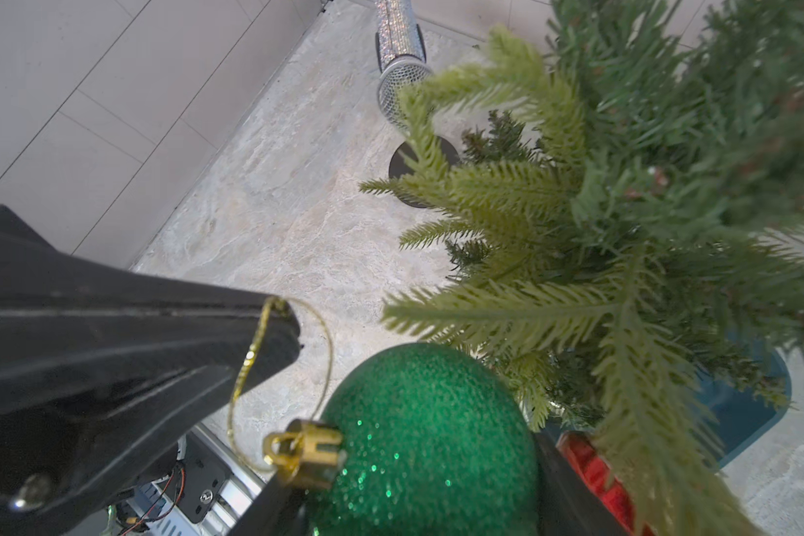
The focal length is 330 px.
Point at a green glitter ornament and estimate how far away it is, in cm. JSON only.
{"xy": [439, 473], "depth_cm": 6.5}
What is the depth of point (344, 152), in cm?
57.1
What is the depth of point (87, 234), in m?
0.54
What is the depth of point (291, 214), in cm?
55.2
